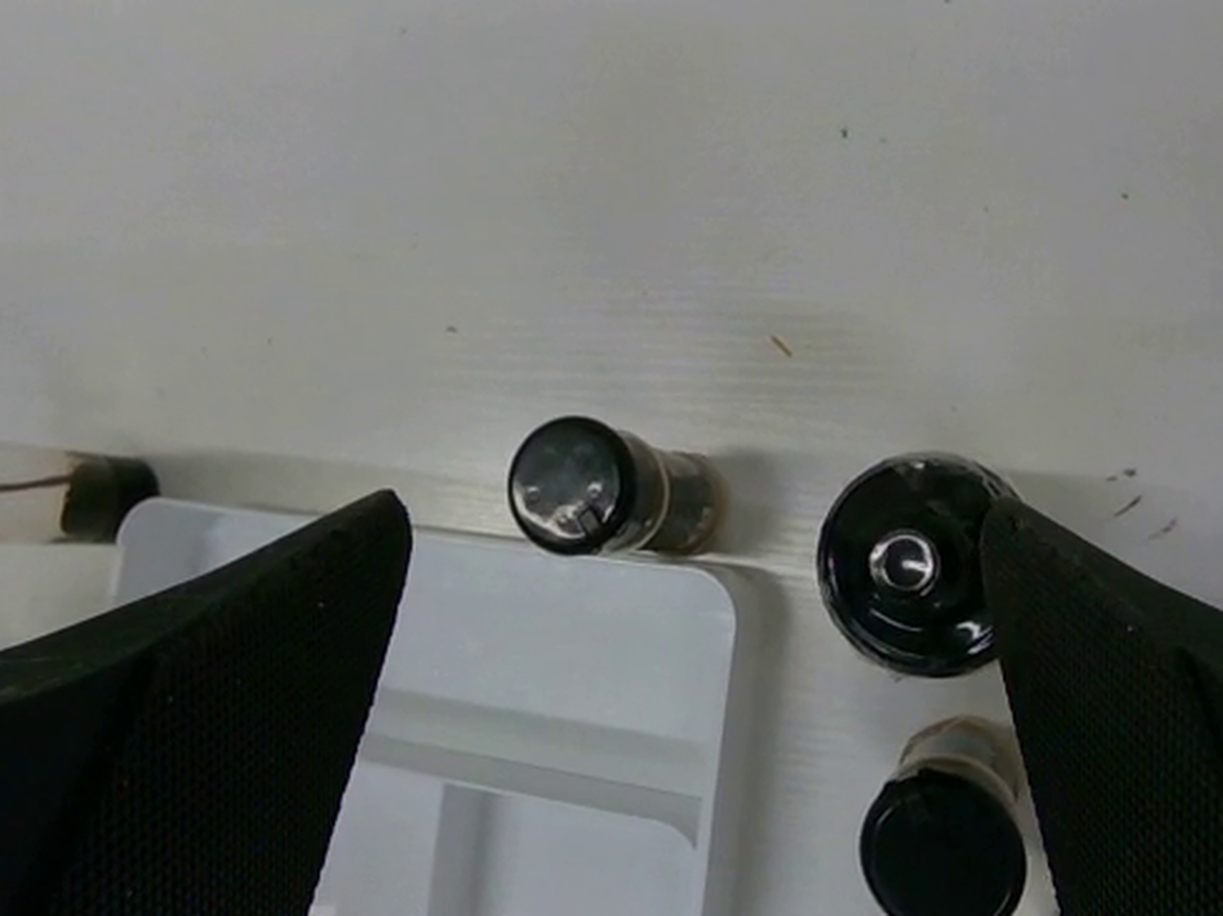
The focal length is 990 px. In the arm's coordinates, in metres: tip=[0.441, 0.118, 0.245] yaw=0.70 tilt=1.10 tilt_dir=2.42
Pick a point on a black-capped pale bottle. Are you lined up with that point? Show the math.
Black-capped pale bottle: pixel (944, 849)
Going straight down, the gripper lands at: (834, 549)
Gap right in the picture: about 0.025 m
Gap up in the picture: about -0.075 m
Picture right, in the arm's axes = (cos(yaw), sin(yaw)) = (cos(0.70), sin(0.70)) = (0.765, 0.644)
Picture up, in the arm's axes = (-sin(yaw), cos(yaw)) = (-0.644, 0.765)
Move = gap right * picture right + gap up * picture up = 0.025 * (0.765, 0.644) + (-0.075) * (-0.644, 0.765) = (0.067, -0.041) m
New position = tip + move = (0.441, 0.118) + (0.067, -0.041) = (0.508, 0.077) m
Length of the move = sqrt(0.067^2 + (-0.041)^2) = 0.079 m
Lined up (within 0.02 m)? 0.079 >= 0.02, so no
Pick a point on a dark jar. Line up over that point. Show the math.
Dark jar: pixel (601, 489)
Going straight down, the gripper lands at: (834, 549)
Gap right in the picture: about -0.070 m
Gap up in the picture: about 0.018 m
Picture right, in the arm's axes = (cos(yaw), sin(yaw)) = (cos(0.70), sin(0.70)) = (0.765, 0.644)
Picture up, in the arm's axes = (-sin(yaw), cos(yaw)) = (-0.644, 0.765)
Move = gap right * picture right + gap up * picture up = -0.070 * (0.765, 0.644) + 0.018 * (-0.644, 0.765) = (-0.065, -0.031) m
New position = tip + move = (0.441, 0.118) + (-0.065, -0.031) = (0.376, 0.087) m
Length of the move = sqrt((-0.065)^2 + (-0.031)^2) = 0.072 m
Lined up to begin with (within 0.02 m)? 0.072 >= 0.02, so no
